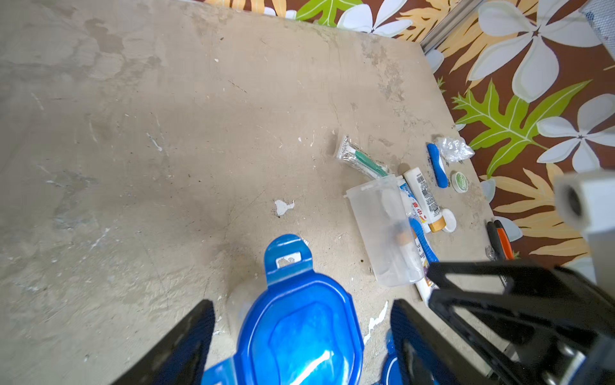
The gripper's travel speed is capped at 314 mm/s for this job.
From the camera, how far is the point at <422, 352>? Approx. 2.8 inches
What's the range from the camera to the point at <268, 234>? Approx. 11.4 inches
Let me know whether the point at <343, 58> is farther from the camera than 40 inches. Nope
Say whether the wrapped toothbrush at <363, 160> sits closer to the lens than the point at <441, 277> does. Nope
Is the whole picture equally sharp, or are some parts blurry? Nearest parts look blurry, the rest fairly clear.
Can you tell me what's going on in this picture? A gripper's dark fingers are near a blue-lidded container on a worn, greyish-brown surface, with tubes, a clear plastic box and other small items nearby and a floral-patterned fabric or covering beyond.
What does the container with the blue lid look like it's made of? It looks like it's made of plastic.
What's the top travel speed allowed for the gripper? 314 mm/s
